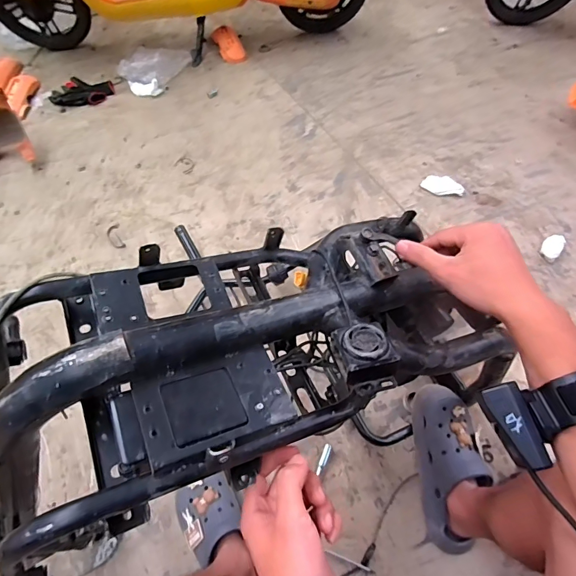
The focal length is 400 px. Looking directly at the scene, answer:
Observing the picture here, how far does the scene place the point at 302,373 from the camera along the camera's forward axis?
0.408 metres

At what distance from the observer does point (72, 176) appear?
4.140 feet

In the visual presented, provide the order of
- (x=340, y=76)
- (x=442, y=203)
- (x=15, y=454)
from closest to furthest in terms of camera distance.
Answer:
1. (x=15, y=454)
2. (x=442, y=203)
3. (x=340, y=76)

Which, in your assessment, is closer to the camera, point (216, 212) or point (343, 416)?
point (343, 416)

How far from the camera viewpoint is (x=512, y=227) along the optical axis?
1113 mm

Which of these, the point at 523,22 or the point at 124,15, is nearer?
the point at 124,15

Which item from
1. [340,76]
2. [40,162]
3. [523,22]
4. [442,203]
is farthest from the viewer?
[523,22]

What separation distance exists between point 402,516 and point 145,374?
62.7 centimetres

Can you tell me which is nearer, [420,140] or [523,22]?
[420,140]

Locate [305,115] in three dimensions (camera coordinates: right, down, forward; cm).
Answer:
(6.3, -61.0, 140.8)

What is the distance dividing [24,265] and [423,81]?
146.5cm

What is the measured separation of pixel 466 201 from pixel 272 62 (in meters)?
0.996

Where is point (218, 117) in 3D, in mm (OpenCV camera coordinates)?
(-249, -603, 1403)

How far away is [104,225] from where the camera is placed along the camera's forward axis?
3.759ft

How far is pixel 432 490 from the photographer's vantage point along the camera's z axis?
700 millimetres

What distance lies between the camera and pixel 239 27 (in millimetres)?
1854

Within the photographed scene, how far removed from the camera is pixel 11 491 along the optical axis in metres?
0.408

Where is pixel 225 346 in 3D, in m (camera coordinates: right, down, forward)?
(-0.056, 0.052, 0.354)

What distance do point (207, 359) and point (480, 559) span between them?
0.672 meters

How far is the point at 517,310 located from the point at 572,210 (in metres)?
1.034

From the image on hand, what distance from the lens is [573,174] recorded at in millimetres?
1197

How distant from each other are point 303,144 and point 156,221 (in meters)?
0.549

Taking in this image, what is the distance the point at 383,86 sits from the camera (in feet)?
4.829
